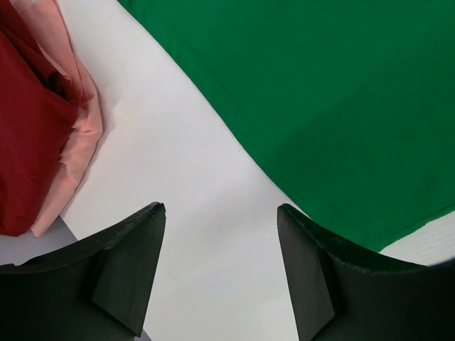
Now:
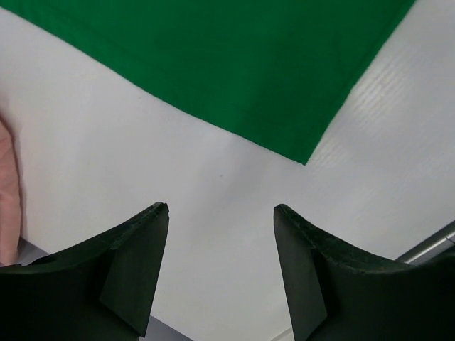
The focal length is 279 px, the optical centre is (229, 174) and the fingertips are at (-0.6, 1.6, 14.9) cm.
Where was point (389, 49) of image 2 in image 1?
out of view
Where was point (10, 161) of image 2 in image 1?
[91, 151]
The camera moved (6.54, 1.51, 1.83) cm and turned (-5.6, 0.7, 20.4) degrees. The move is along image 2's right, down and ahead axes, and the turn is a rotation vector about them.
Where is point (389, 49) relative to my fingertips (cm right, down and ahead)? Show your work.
Match in image 1: out of view, so can't triangulate
Estimated depth ≈ 16.2 cm
Right of the camera ≈ 9.4 cm
Down from the camera ≈ -7.4 cm
From the fingertips = (right, down, depth) - fingertips = (9.4, -7.4, 16.2) - (-0.6, 1.6, 14.9) = (10.0, -9.0, 1.3) cm
Is that point where the fingertips would close? no
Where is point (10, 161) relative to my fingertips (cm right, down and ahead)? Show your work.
Match in image 1: (91, 151)
Lens distortion: small
With the camera's turn undone = (91, 151) rotated by (5.6, -0.7, -20.4) degrees = (82, 175)
Shift in x = 82 - 10 = 72 px
Pixels from centre = 82 - 229 = -147 px
Depth = (focal length × move right - pixels from centre × move ahead) / shift = (279 × 6.54 - (-147) × 1.83) / 72 = (1824.66 - (-269.01)) / 72 = 2093.67 / 72 = 29.1 cm
Right of the camera ≈ -23.2 cm
Down from the camera ≈ -1.4 cm
From the fingertips = (right, down, depth) - fingertips = (-23.2, -1.4, 29.1) - (-0.6, 1.6, 14.9) = (-22.6, -3.0, 14.2) cm
Is that point where the fingertips would close? no
